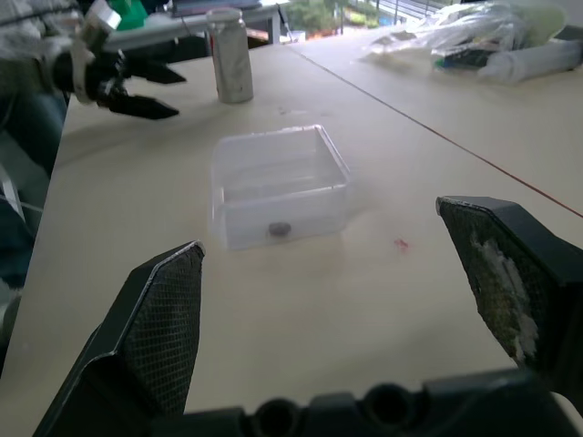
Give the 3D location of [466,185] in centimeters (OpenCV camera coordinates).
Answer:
(15.5, -2.8, 30.9)

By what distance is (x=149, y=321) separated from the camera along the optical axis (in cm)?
6.9

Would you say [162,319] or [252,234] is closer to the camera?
[162,319]

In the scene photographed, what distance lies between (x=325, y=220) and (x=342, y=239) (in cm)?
1.9

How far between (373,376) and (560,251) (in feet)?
0.42

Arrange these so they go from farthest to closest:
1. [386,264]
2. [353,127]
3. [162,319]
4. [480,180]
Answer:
[353,127], [480,180], [386,264], [162,319]

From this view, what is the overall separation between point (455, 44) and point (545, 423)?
2.028ft

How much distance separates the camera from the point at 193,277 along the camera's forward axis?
3.74 inches

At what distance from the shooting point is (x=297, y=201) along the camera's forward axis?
0.25 metres

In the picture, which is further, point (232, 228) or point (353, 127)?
point (353, 127)

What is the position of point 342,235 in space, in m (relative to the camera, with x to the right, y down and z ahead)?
(0.041, 0.013, 0.266)

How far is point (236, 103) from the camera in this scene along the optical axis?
0.50m

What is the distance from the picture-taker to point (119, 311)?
0.221 ft

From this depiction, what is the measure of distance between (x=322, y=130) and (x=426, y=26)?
41.9 centimetres

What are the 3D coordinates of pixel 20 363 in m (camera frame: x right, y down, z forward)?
(-0.154, 0.084, 0.203)

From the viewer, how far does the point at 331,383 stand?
6.67 inches

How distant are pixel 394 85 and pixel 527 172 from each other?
0.26m

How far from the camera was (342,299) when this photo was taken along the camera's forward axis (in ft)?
0.70

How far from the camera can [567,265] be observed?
6.0 centimetres

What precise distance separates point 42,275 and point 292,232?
185 mm

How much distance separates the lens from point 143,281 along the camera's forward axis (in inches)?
2.92

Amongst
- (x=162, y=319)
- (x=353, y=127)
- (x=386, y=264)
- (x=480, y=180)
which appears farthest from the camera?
(x=353, y=127)

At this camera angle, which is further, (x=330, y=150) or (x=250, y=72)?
(x=250, y=72)
